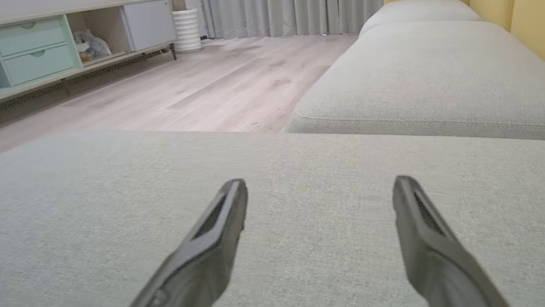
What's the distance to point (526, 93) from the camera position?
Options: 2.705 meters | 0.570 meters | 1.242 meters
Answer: 0.570 meters
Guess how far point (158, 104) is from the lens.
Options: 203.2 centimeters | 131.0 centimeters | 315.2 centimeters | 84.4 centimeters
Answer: 203.2 centimeters
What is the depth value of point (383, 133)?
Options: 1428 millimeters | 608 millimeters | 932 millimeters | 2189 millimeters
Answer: 608 millimeters
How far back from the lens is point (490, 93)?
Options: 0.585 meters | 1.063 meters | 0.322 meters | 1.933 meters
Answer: 0.585 meters
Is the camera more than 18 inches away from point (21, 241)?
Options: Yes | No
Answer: No
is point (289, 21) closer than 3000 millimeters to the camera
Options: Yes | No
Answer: No
